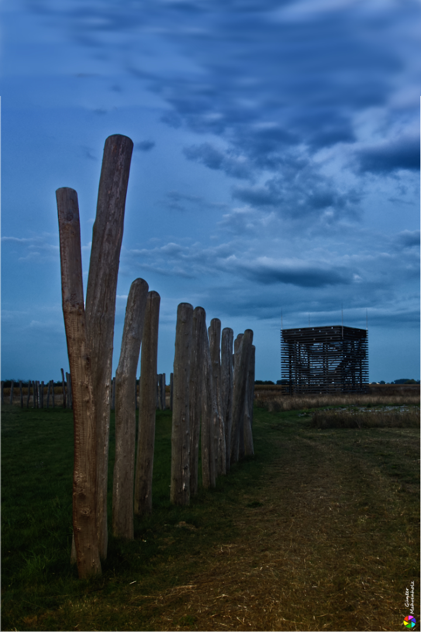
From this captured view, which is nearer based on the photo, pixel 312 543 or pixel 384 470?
pixel 312 543

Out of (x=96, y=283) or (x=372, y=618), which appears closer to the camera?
(x=372, y=618)

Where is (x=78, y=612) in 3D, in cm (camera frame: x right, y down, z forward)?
(-98, 220, 332)

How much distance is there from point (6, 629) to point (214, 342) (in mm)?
5160

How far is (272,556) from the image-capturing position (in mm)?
4270

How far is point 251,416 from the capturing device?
10.3 m

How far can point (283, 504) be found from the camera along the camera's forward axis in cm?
619

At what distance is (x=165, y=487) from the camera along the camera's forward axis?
690cm

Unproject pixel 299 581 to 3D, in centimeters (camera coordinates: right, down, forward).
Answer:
(73, 218, 369)

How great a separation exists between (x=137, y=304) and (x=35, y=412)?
19423 millimetres

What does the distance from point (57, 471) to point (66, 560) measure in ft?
14.9

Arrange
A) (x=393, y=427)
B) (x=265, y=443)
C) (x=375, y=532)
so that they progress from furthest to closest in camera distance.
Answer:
1. (x=393, y=427)
2. (x=265, y=443)
3. (x=375, y=532)

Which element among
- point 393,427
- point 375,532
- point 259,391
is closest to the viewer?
point 375,532

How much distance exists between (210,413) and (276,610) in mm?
3842

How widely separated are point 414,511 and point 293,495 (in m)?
1.69

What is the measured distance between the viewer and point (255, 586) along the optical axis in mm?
3619

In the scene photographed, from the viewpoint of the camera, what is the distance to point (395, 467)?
833cm

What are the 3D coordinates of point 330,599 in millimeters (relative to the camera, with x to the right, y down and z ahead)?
(906, 2147, 3393)

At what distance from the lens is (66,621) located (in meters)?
3.23

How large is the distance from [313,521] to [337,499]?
1169 mm

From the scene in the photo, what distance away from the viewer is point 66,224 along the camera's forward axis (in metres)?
4.03

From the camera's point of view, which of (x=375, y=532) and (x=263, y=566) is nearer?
(x=263, y=566)

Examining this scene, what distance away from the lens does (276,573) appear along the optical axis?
152 inches
